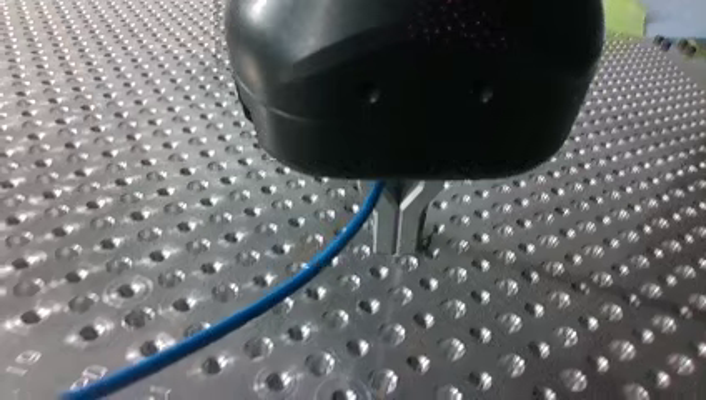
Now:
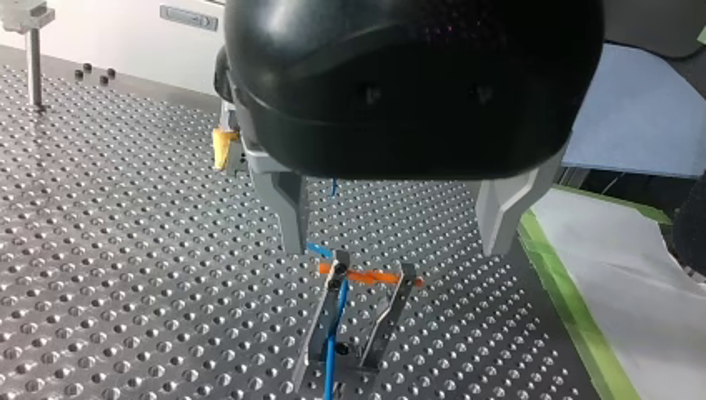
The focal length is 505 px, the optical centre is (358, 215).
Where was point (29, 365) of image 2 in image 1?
[178, 107]
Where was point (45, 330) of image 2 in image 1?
[197, 91]
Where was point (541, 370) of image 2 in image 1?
out of view
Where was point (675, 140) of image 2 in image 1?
out of view
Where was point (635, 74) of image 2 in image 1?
out of view
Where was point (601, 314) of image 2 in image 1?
out of view
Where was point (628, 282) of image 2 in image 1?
out of view
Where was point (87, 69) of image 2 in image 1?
out of view
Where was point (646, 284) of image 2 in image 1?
out of view
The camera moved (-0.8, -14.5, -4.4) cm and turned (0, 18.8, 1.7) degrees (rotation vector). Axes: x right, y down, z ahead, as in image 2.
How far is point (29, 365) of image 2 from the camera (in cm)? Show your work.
Match in image 1: (178, 107)
Lens distortion: small
With the camera's turn undone = (178, 107) rotated by (0, -18.8, -1.7) degrees = (-47, 94)
Parallax in y = 94 - 365 = -271 px
Pixels from centre = 94 - 215 = -121 px
Depth = (focal length * move down - pixels from centre * move ahead) / parallax = (505 * (-14.5) - (-121) * (-4.4)) / (-271) = (-7322.5 - 532.4) / (-271) = -7854.9 / (-271) = 29.0 cm
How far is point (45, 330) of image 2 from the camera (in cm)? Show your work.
Match in image 1: (197, 91)
Lens distortion: small
With the camera's turn undone = (197, 91) rotated by (0, -18.8, -1.7) degrees = (-20, 76)
Parallax in y = 76 - 330 = -254 px
Pixels from centre = 76 - 215 = -139 px
Depth = (focal length * move down - pixels from centre * move ahead) / parallax = (505 * (-14.5) - (-139) * (-4.4)) / (-254) = (-7322.5 - 611.6) / (-254) = -7934.1 / (-254) = 31.2 cm
